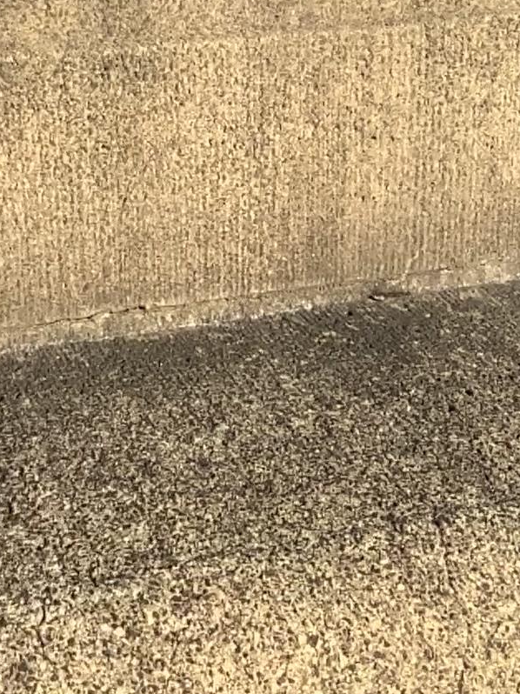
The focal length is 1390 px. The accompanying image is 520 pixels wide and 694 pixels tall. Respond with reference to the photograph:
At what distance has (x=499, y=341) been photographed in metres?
0.81

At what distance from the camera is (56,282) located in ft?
2.49

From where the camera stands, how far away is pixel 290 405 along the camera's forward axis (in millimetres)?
728

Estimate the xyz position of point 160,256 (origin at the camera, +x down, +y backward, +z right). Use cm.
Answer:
(-5, -78, -6)

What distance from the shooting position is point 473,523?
0.66 m

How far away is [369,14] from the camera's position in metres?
0.78

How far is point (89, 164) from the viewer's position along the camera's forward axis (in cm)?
74

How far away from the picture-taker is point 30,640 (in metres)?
0.57

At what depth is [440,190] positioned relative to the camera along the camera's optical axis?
84 cm

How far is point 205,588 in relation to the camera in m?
0.61
